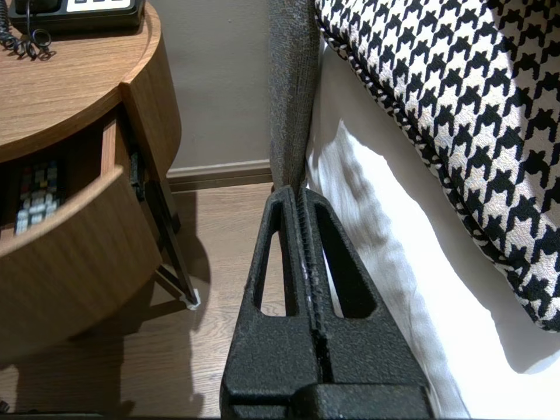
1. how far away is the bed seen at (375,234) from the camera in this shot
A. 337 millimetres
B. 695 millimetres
A. 337 millimetres
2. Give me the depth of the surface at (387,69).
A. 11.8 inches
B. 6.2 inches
A. 11.8 inches
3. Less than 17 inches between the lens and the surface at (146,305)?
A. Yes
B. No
B. No
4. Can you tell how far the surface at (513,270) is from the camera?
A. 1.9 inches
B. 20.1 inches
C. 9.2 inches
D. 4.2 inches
C. 9.2 inches
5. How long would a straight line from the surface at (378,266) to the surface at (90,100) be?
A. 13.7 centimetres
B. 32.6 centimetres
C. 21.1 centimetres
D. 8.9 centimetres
B. 32.6 centimetres
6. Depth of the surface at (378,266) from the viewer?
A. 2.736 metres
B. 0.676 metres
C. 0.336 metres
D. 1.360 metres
C. 0.336 metres
